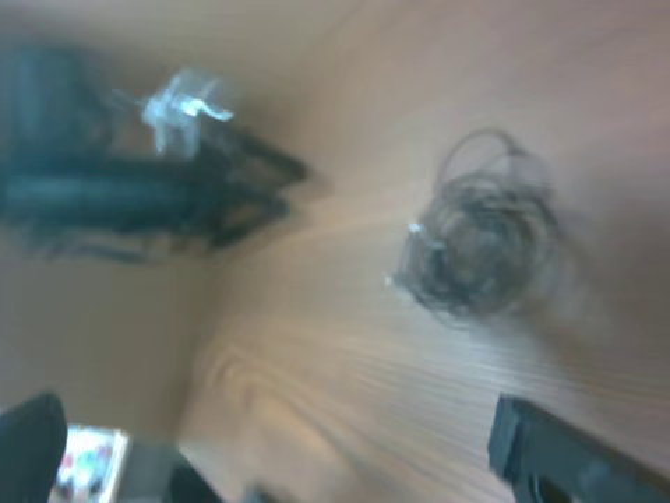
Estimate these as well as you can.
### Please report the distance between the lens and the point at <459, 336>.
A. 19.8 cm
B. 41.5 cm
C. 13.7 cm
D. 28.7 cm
B. 41.5 cm

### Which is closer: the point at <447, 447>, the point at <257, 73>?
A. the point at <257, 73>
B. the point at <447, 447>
B. the point at <447, 447>

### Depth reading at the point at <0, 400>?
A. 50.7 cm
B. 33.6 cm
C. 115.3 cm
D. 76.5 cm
D. 76.5 cm

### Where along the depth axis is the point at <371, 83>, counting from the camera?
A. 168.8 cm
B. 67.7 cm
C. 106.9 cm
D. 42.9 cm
B. 67.7 cm

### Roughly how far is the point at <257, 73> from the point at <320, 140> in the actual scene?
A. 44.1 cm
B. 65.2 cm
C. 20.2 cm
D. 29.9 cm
D. 29.9 cm

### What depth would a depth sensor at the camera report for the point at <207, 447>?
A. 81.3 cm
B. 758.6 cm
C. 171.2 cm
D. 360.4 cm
A. 81.3 cm

